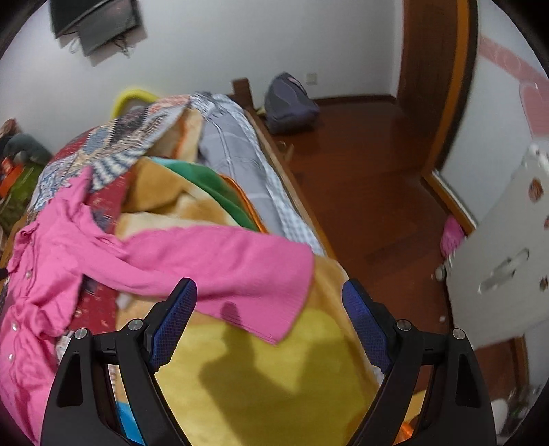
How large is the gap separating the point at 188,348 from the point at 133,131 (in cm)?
58.6

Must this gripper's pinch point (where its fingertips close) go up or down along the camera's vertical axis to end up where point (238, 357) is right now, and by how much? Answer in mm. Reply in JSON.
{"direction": "down", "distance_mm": 65}

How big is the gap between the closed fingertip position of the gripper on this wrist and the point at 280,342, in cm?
6.1

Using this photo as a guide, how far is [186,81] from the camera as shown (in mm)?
1058

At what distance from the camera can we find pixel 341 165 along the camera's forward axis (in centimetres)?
104.2

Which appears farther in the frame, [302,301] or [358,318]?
[302,301]

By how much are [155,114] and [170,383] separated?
2.026ft

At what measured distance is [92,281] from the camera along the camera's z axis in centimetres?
17.4

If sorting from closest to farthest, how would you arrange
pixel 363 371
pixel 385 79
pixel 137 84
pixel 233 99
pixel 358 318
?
pixel 358 318 → pixel 363 371 → pixel 233 99 → pixel 137 84 → pixel 385 79

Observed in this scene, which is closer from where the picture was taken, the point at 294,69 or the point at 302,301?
the point at 302,301

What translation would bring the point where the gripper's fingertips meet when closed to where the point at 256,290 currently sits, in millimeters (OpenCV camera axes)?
(-11, 14, 38)

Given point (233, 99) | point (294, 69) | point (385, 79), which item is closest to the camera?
point (233, 99)

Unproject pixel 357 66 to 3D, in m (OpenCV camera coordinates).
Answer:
(0.711, -1.288, 1.222)

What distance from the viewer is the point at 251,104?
2.464 ft

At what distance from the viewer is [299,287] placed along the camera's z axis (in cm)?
17.6

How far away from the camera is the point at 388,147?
3.654 ft

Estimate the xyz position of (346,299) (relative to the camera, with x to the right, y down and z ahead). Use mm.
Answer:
(42, 39, 105)

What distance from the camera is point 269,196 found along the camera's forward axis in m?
0.36

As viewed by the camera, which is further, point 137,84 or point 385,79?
point 385,79

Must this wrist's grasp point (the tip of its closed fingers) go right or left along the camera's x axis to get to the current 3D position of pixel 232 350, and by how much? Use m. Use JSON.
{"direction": "left", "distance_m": 0.029}

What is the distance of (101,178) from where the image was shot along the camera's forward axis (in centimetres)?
26.3

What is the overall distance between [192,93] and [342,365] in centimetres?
152.8

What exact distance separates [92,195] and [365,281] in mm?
804

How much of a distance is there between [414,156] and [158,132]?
1358 millimetres

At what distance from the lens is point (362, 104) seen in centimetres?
147.8

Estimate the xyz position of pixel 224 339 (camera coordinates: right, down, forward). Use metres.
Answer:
(-0.035, 0.089, 0.150)

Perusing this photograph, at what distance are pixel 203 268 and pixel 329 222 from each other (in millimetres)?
751
